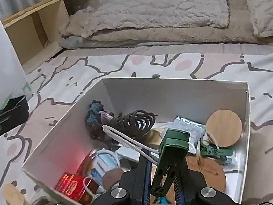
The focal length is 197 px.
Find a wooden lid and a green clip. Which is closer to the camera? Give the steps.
Wooden lid: at (15, 195), depth ≈ 29.9 cm
Green clip: at (170, 156), depth ≈ 8.5 cm
Comparison: 8.5 < 29.9
Answer: green clip
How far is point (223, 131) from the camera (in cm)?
33.9
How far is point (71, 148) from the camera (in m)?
0.35
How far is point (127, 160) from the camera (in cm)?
34.3
